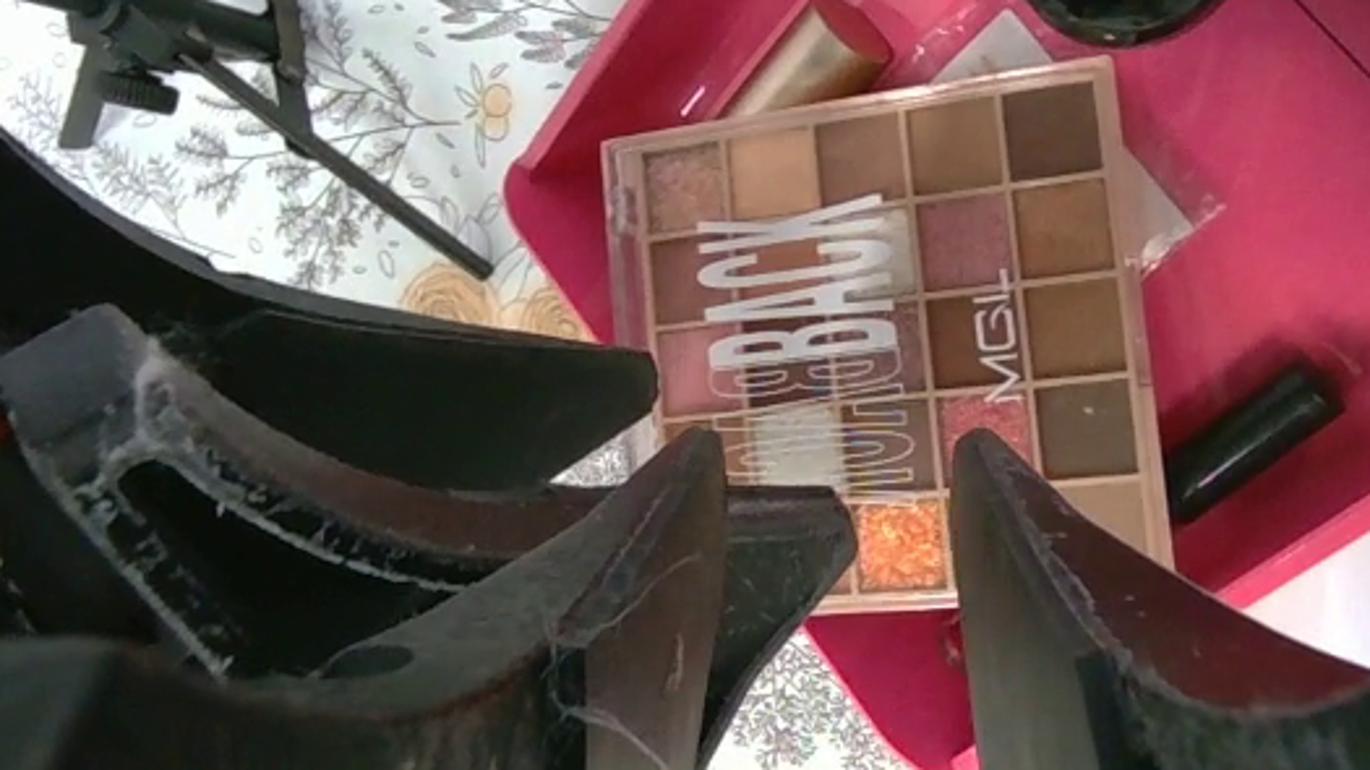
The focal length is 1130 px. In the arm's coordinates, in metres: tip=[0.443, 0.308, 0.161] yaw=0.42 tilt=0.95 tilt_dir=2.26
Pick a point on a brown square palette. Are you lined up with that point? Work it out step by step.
Brown square palette: at (872, 246)
Going straight down, the gripper lands at: (1044, 400)
Gap right in the image ≈ -0.019 m
Gap up in the image ≈ 0.035 m
Image right, in the arm's axes = (cos(yaw), sin(yaw)) = (cos(0.42), sin(0.42)) = (0.913, 0.408)
Image up, in the arm's axes = (-sin(yaw), cos(yaw)) = (-0.408, 0.913)
Move = gap right × image right + gap up × image up = -0.019 × (0.913, 0.408) + 0.035 × (-0.408, 0.913) = (-0.032, 0.024) m
Target = tip + move = (0.443, 0.308) + (-0.032, 0.024) = (0.411, 0.332) m
Length of the move = √((-0.032)² + 0.024²) = 0.040 m
Lined up (within 0.02 m)? 0.040 ≥ 0.02, so no
